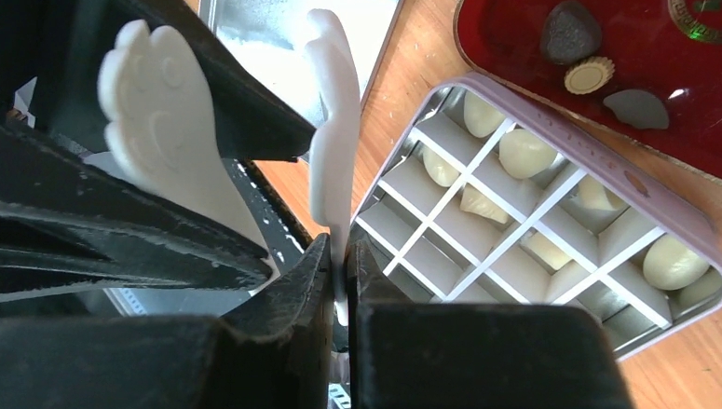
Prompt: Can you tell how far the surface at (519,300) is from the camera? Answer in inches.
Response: Roughly 10.1 in.

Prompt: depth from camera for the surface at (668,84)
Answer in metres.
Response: About 0.214 m.

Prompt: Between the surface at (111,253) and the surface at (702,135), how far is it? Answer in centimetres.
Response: Just about 27.6 cm.

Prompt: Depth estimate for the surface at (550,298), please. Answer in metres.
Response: The camera is 0.251 m from the surface at (550,298).

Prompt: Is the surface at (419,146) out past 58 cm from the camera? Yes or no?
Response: no

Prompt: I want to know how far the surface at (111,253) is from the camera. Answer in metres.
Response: I'd estimate 0.087 m.

